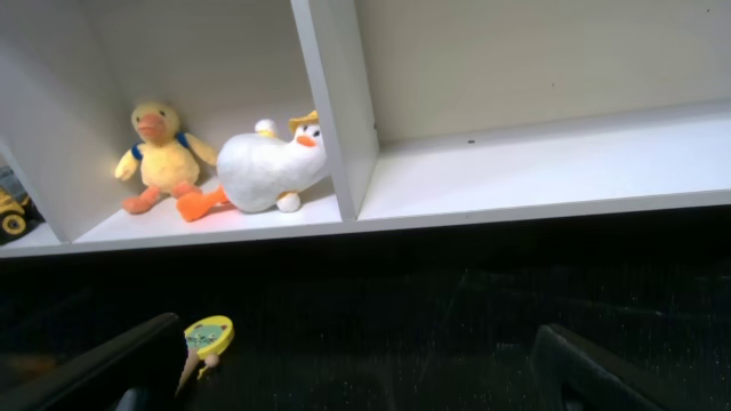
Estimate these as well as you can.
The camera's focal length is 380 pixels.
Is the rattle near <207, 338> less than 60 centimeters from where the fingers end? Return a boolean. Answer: true
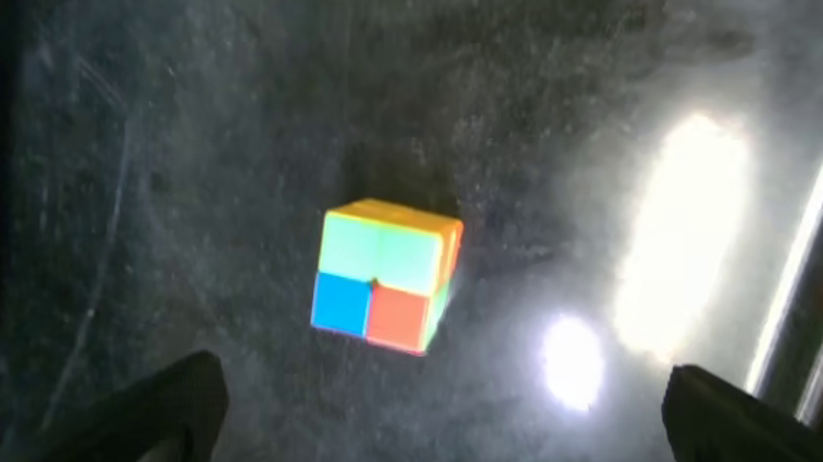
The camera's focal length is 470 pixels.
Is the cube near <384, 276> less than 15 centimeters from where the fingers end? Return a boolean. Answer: true
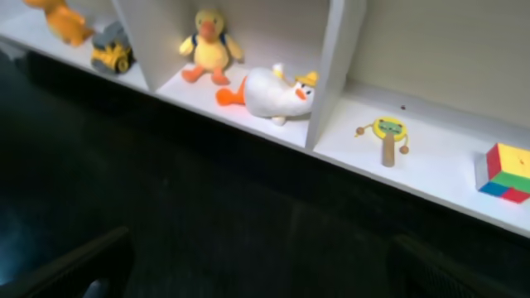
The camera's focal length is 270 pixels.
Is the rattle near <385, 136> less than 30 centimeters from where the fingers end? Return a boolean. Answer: false
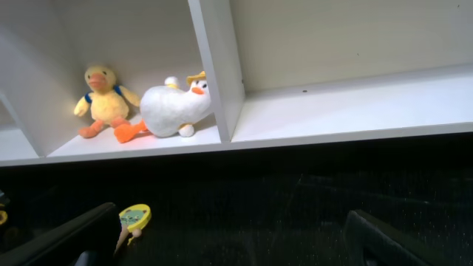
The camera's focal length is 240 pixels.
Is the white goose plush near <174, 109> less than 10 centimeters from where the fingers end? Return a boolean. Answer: false
